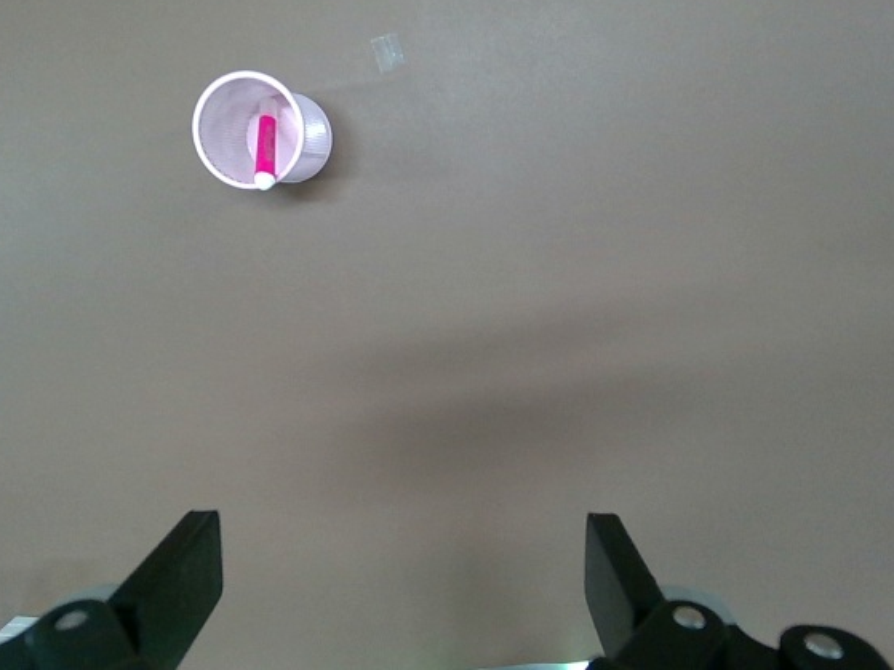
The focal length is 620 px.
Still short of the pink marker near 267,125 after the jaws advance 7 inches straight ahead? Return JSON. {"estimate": true}
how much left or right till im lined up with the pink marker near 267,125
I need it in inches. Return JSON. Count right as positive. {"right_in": -5.6}
